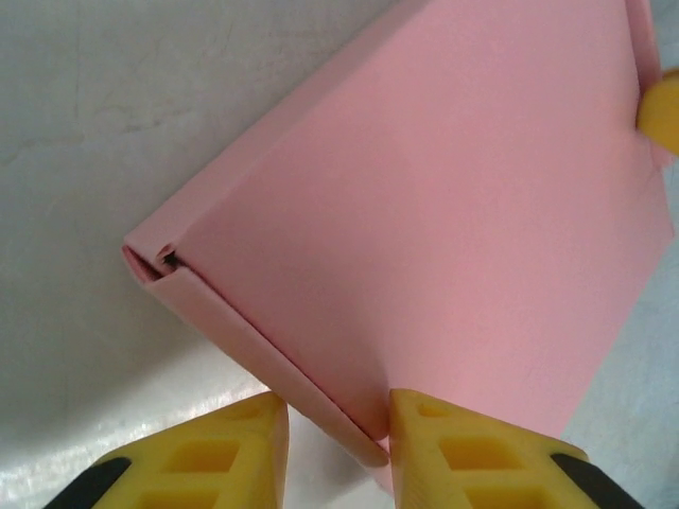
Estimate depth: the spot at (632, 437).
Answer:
28.6 centimetres
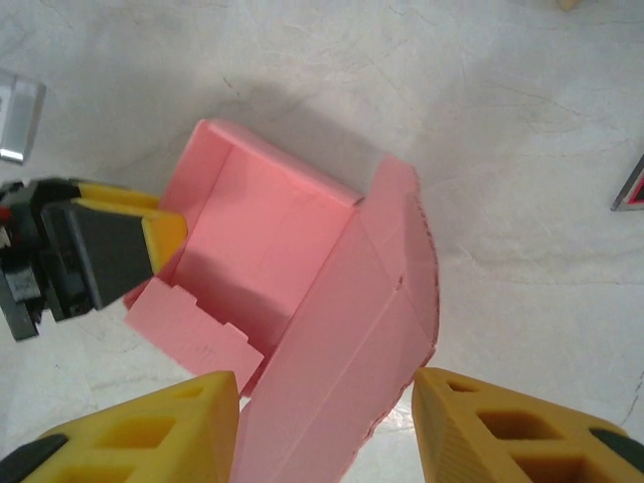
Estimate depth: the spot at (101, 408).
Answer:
35.6 centimetres
